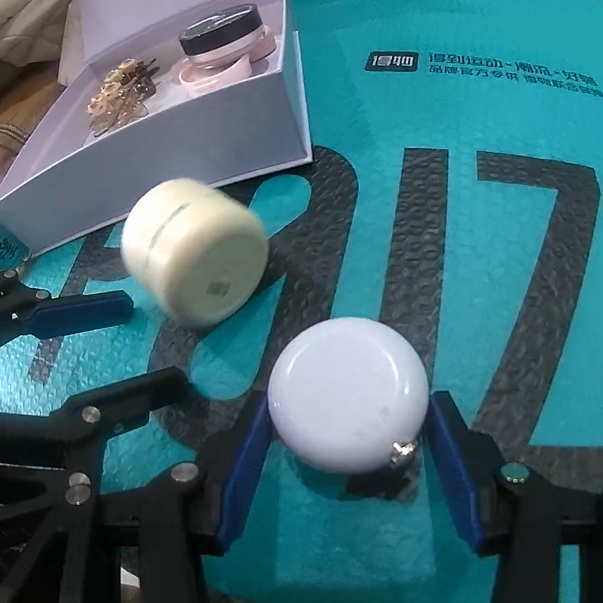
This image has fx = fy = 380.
1. Where in the image can you see a teal mat? Return JSON.
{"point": [565, 171]}
2. Find a round white case and give the pixel. Return JSON.
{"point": [347, 398]}
3. Point to a jar, then give the depth in cm. Return JSON.
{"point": [195, 259], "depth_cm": 13.2}
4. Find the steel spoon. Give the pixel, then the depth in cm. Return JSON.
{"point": null, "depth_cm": null}
